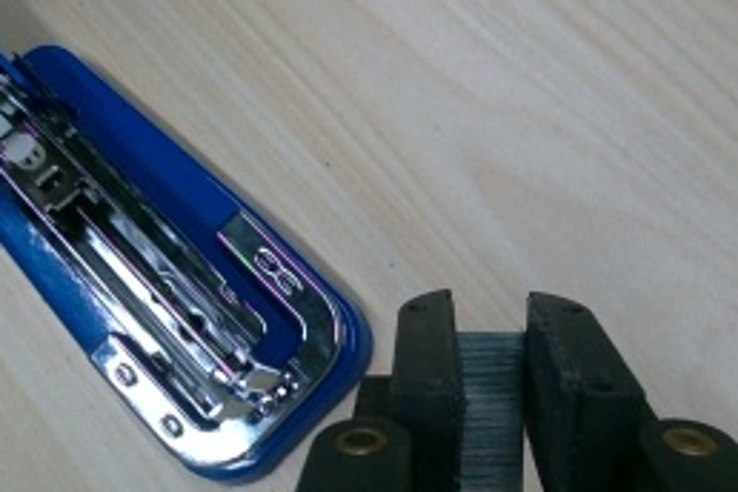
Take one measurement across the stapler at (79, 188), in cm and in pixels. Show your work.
Physical span ≈ 5.1 cm
Endpoints: (14, 256), (147, 118)
Span in pixels = √((147 - 14)² + (256 - 118)²) = 192 px
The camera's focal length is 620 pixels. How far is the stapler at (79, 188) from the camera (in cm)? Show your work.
Distance from the camera = focal length × physical span / span in pixels = 620 × 5.1 / 192 = 16.5 cm
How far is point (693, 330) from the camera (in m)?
0.16
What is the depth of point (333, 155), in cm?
17.6
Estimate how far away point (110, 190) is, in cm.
15.7
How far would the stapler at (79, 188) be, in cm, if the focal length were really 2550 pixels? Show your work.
Distance from the camera = focal length × physical span / span in pixels = 2550 × 5.1 / 192 = 67.7 cm
